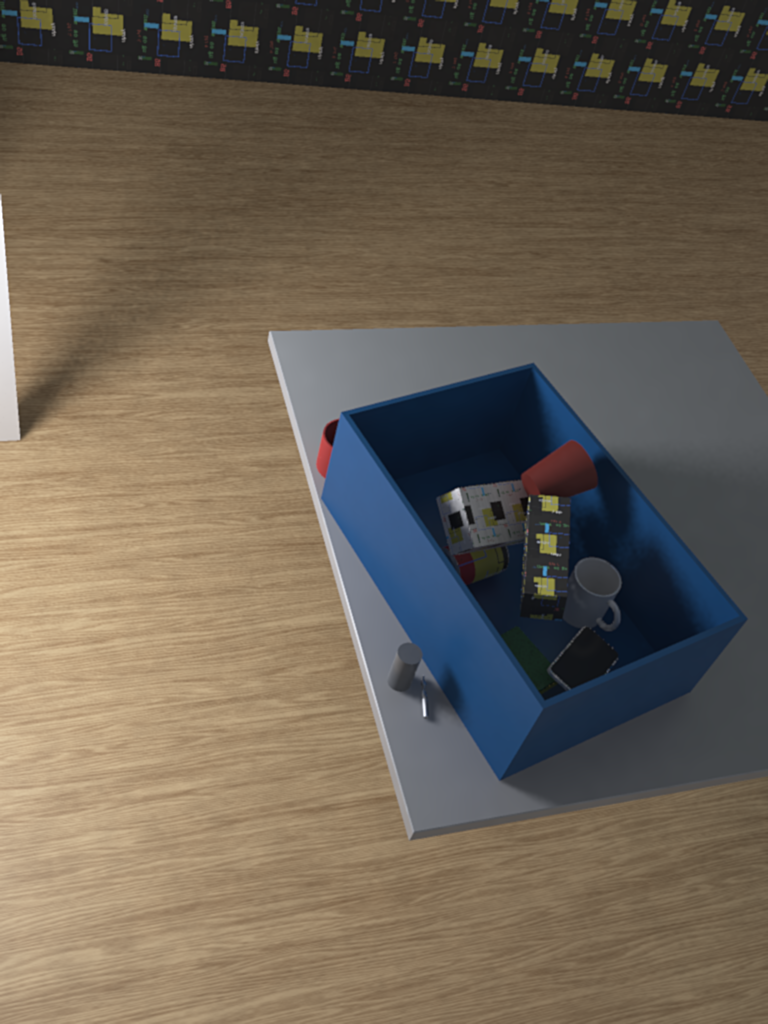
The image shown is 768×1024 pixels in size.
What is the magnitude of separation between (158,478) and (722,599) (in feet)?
5.63

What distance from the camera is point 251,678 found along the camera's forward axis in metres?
2.62

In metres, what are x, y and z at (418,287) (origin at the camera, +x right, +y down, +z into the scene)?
(0.118, -0.769, 3.725)

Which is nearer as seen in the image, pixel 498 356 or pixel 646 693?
pixel 646 693

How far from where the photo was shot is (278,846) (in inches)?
93.00

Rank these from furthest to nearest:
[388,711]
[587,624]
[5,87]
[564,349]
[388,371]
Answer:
[5,87]
[564,349]
[388,371]
[587,624]
[388,711]

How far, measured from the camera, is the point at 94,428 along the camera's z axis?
302.9cm

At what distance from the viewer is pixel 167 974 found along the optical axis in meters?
2.15

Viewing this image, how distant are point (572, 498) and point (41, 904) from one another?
1.33 metres

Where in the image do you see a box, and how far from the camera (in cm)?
[484,516], 177.5 cm

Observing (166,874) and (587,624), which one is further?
(166,874)

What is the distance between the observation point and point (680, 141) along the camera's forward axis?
4.75 metres

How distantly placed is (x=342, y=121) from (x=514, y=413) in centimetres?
268.0

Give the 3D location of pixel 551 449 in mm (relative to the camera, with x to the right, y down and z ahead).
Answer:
(304, -114, 1977)

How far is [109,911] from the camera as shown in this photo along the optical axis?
220.6 centimetres

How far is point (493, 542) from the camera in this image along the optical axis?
5.814 ft

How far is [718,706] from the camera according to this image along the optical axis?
6.005 ft

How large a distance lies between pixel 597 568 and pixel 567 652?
17.5cm
